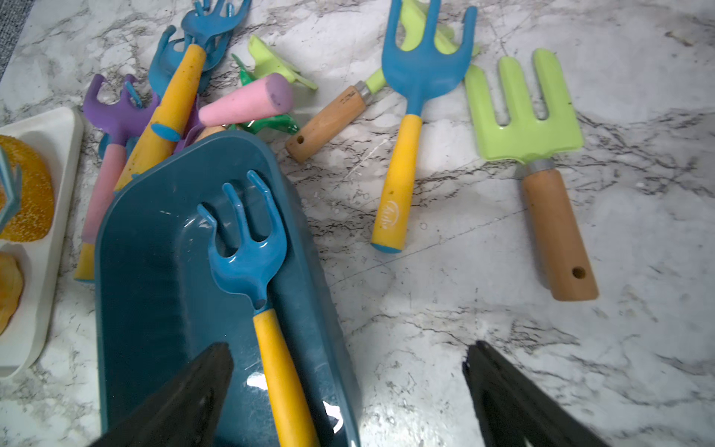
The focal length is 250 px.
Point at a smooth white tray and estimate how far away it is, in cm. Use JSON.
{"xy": [50, 131], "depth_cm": 35.2}
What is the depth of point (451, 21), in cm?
24.0
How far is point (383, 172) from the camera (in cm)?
22.5
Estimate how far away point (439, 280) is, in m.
0.194
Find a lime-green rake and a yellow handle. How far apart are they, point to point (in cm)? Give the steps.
Lime-green rake: pixel (530, 138), depth ≈ 19.3 cm
Yellow handle: pixel (289, 405), depth ≈ 17.9 cm
Difference in the image plane ≈ 25.8 cm
Depth difference = 19.3 - 17.9 = 1.4 cm
Straight-line distance = √(difference in the image plane² + depth difference²) = √(25.8² + 1.4²) = 25.8 cm
